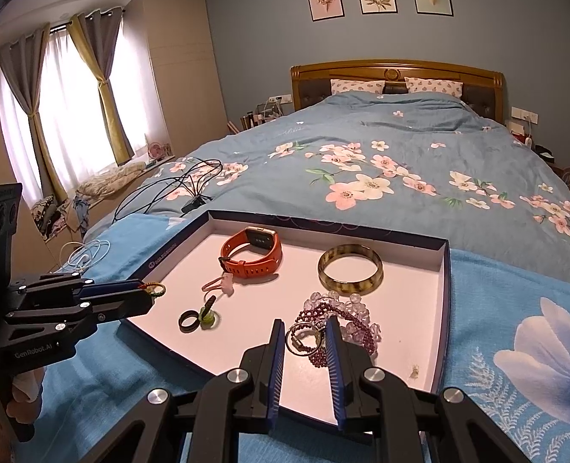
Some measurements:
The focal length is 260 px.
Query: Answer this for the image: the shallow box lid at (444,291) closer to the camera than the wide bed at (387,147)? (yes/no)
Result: Yes.
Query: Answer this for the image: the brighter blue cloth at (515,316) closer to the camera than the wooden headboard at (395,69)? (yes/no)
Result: Yes.
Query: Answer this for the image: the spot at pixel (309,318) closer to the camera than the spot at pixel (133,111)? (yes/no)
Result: Yes.
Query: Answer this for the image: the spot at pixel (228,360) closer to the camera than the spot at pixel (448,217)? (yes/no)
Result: Yes.
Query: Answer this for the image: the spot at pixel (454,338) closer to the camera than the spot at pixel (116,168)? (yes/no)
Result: Yes.
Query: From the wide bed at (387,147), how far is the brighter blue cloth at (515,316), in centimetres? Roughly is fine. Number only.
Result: 74
